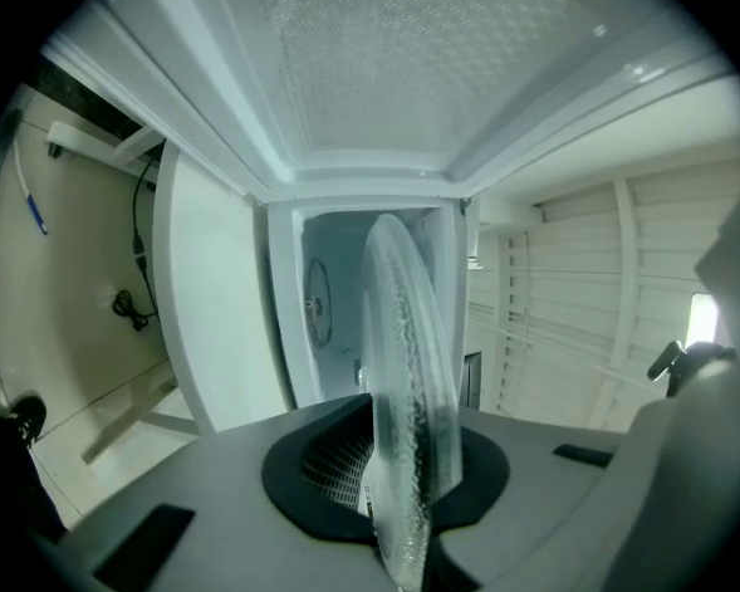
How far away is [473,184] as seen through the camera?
0.16 meters

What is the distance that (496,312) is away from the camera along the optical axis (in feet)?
8.17

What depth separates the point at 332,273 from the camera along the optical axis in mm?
450

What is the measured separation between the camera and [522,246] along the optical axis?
203.7 cm

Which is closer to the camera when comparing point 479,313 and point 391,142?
point 391,142

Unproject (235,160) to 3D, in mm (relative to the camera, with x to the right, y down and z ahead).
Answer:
(-91, -91, 99)

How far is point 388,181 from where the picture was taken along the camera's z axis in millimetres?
164

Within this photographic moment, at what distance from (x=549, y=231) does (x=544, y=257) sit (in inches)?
11.86

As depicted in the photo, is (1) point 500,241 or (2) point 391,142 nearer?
(2) point 391,142

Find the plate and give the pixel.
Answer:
[411, 399]

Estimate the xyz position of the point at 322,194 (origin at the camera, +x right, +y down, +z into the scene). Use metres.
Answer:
(-0.050, -0.105, 0.182)

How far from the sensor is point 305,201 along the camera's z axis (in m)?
0.19

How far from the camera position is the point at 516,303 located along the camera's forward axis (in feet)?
7.30

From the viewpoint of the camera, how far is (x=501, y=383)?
2549mm

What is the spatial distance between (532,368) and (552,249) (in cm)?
157.9

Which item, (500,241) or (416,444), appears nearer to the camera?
(416,444)

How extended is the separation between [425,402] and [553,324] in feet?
8.65

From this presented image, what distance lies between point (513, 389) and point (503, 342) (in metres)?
0.76
